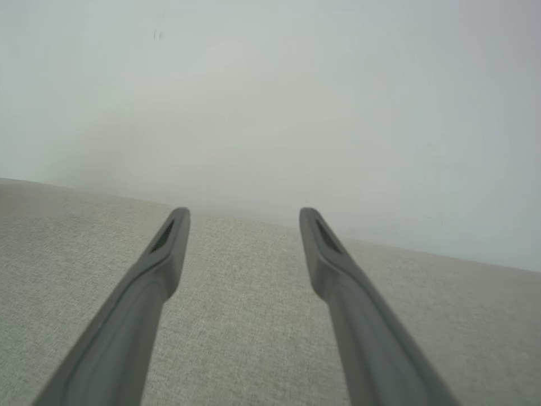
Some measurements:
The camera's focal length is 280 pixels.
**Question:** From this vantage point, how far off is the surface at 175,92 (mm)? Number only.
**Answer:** 522

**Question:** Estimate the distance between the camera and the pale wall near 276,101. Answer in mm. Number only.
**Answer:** 494

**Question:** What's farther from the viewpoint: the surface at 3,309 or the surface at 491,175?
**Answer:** surface at 491,175

